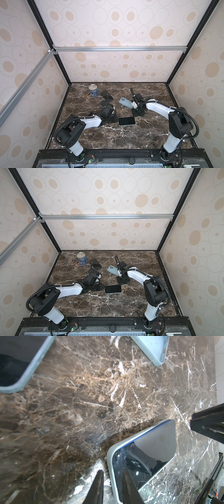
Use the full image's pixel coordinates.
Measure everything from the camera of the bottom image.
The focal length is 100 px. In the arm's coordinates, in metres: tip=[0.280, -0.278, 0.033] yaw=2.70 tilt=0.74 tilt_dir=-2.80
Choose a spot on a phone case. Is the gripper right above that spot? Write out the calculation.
Phone case: pixel (109, 461)
Where the gripper would land: (100, 467)
Gap right in the image ≈ 0.007 m
Gap up in the image ≈ 0.007 m
Image right, in the arm's axes = (cos(yaw), sin(yaw)) = (cos(2.70), sin(2.70)) = (-0.904, 0.427)
Image up, in the arm's axes = (-sin(yaw), cos(yaw)) = (-0.427, -0.904)
Move = gap right × image right + gap up × image up = 0.007 × (-0.904, 0.427) + 0.007 × (-0.427, -0.904) = (-0.009, -0.003) m
Target = tip + move = (0.280, -0.278) + (-0.009, -0.003) = (0.271, -0.281) m
Length of the move = √((-0.009)² + (-0.003)²) = 0.009 m
Lined up (within 0.02 m)? 0.009 < 0.02, so yes
